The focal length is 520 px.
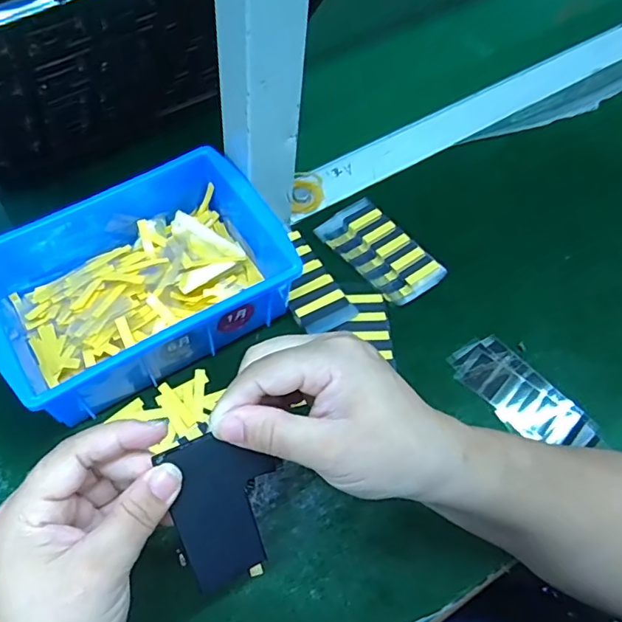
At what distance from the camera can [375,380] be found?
0.22 meters

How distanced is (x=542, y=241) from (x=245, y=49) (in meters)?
0.29

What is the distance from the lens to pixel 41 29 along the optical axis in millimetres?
296

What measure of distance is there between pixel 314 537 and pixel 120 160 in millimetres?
448

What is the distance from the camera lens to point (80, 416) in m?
0.33

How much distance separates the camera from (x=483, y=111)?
540mm

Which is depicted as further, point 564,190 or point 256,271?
point 564,190

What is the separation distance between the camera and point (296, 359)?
226mm

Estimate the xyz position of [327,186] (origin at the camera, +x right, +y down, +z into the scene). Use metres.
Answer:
(0.012, -0.110, 0.483)

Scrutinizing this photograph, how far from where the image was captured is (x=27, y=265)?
381 mm

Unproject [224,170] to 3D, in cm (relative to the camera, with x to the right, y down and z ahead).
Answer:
(-6.5, -10.1, 38.8)

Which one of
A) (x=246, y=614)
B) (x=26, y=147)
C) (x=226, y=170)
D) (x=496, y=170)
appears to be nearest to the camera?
(x=246, y=614)

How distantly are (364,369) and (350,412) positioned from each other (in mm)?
19

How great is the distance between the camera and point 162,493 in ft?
0.70

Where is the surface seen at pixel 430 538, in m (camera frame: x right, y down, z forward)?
(0.073, 0.143, 0.320)

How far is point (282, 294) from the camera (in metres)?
0.39

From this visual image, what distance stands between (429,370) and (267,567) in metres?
0.18

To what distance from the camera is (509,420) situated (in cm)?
37.2

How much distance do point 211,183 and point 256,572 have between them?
0.29 metres

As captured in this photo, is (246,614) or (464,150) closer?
(246,614)

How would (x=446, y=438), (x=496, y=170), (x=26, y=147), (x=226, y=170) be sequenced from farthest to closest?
1. (x=496, y=170)
2. (x=26, y=147)
3. (x=226, y=170)
4. (x=446, y=438)

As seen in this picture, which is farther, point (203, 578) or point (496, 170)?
point (496, 170)

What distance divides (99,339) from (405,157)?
0.33m
